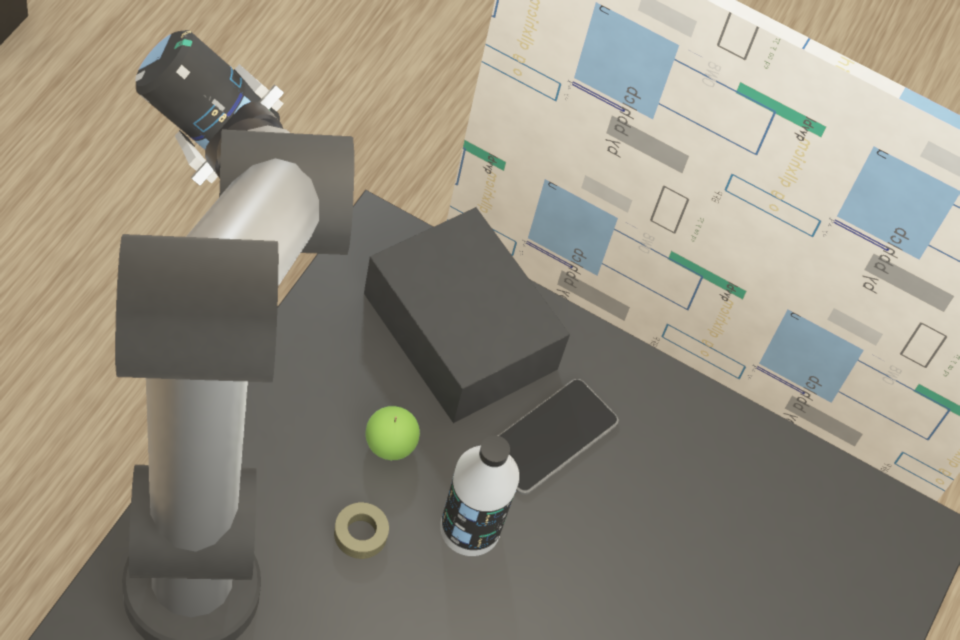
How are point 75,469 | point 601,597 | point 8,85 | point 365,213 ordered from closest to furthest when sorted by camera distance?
1. point 601,597
2. point 365,213
3. point 75,469
4. point 8,85

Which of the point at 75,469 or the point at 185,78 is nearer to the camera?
the point at 185,78

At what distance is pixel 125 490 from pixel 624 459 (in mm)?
1014

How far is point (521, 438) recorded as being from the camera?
2182mm

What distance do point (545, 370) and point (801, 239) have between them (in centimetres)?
50.9

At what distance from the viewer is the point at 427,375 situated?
2194 millimetres

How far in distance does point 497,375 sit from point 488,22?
1.47 meters

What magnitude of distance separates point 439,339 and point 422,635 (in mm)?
327

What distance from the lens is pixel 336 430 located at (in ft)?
7.10

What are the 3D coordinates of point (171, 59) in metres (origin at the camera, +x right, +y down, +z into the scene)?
(-0.312, -0.264, 1.961)

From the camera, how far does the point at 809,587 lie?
2.15m

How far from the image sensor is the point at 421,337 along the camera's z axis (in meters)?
2.16

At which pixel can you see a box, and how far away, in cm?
(465, 314), 216.9 cm

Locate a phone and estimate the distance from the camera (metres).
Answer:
(557,433), 2.192 metres

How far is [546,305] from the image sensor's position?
7.183 feet

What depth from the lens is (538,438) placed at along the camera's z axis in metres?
2.19

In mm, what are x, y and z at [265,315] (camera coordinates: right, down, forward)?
(-159, -3, 1437)

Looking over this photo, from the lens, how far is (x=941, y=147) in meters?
2.30

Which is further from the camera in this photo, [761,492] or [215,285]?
[761,492]
